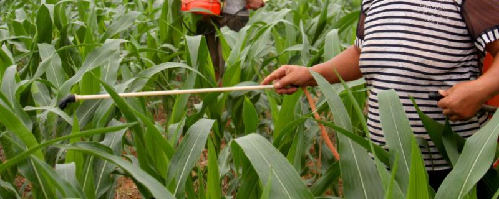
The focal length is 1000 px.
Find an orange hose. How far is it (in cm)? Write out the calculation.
Pixel: (320, 125)
Edges: (303, 87), (338, 160)
Span in pixels = sqrt((338 - 303)^2 + (160 - 87)^2) = 81 px
Physical span ≈ 26.8 cm
Distance from the camera = focal length * physical span / span in pixels = 1000 * 26.8 / 81 = 330.9 cm
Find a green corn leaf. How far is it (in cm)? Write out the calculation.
Pixel: (397, 133)
Edges: (388, 91), (406, 190)
Span in pixels = sqrt((406 - 388)^2 + (190 - 91)^2) = 101 px
Physical span ≈ 30.0 cm
Distance from the camera = focal length * physical span / span in pixels = 1000 * 30.0 / 101 = 297.0 cm
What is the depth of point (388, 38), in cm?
320.8
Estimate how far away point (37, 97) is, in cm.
398.0
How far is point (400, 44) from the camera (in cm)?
317.6
